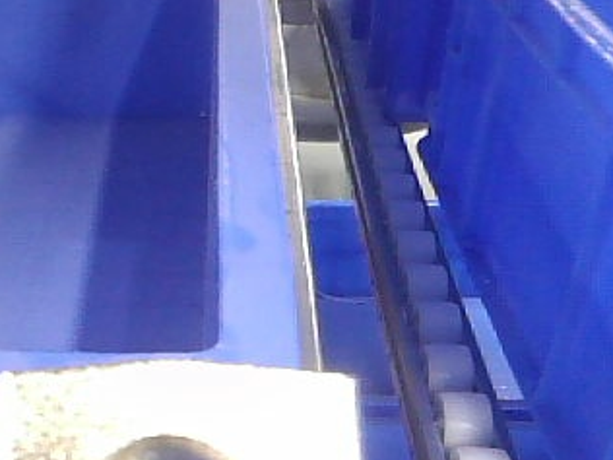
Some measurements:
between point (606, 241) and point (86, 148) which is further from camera Point (86, 148) is the farther one.
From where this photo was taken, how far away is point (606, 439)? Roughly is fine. Approximately 37cm.
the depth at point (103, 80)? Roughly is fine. 63cm from the camera.
